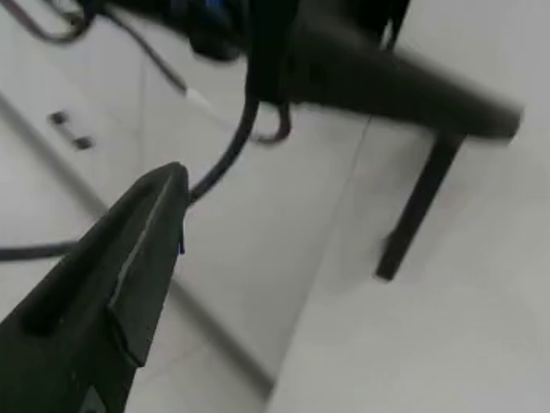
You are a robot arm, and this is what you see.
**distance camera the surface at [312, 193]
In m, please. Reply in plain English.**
From the lens, the surface at [312, 193] is about 0.546 m away.

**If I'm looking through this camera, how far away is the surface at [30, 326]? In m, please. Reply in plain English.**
Relative to the camera, the surface at [30, 326] sits at a depth of 0.082 m.

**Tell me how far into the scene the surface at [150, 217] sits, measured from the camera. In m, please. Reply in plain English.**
The surface at [150, 217] lies at roughly 0.104 m from the camera.

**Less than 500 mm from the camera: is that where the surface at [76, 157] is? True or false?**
False.

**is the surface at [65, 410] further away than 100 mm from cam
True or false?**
False.

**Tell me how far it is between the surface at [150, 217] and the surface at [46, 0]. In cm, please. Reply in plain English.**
The estimated distance from the surface at [46, 0] to the surface at [150, 217] is 88.4 cm.

